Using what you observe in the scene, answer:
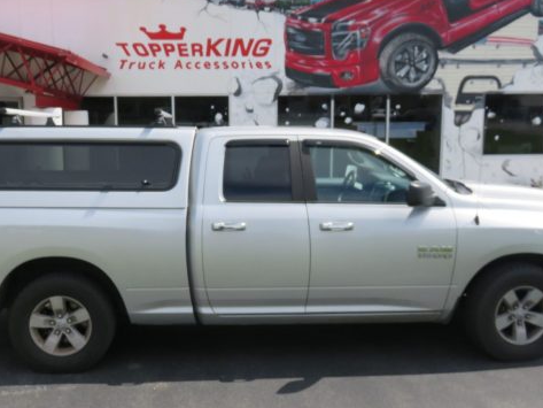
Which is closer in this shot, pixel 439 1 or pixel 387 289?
pixel 387 289

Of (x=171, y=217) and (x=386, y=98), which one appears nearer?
(x=171, y=217)

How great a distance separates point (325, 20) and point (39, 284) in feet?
32.4

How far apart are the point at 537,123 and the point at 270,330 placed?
418 inches

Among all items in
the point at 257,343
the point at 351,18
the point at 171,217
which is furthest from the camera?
the point at 351,18

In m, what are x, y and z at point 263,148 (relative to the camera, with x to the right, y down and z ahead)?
(-0.07, -0.43, 4.34)

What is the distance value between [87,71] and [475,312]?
9650 millimetres

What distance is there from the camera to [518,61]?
42.5 ft

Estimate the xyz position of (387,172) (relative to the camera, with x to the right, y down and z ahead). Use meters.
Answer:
(0.90, -0.24, 4.41)

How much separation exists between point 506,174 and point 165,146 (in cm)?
1098

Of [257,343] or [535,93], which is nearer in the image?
[257,343]

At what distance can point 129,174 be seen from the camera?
4.16 meters

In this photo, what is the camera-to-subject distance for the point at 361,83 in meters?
12.5

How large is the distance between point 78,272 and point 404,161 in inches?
105

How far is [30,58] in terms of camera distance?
10.4 m

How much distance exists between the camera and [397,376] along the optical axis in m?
4.21

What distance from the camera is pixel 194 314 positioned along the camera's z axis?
420 cm

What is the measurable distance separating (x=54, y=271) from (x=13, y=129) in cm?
115

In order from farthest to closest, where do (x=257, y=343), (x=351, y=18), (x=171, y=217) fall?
(x=351, y=18) → (x=257, y=343) → (x=171, y=217)

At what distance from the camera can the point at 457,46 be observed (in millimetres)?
12739

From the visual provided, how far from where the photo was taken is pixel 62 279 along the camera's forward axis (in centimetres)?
403

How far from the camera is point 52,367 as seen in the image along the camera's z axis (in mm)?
4084

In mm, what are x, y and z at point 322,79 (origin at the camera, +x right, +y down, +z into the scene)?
(1102, -2740, 12392)
